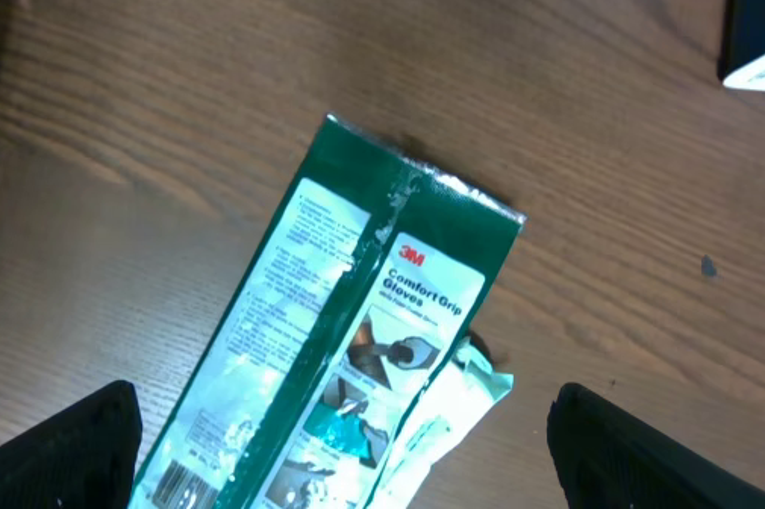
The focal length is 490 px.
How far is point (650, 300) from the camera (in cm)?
33.8
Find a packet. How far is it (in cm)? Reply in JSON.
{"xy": [384, 250], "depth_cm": 29.8}
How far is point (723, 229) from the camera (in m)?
0.340
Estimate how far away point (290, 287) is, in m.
0.307
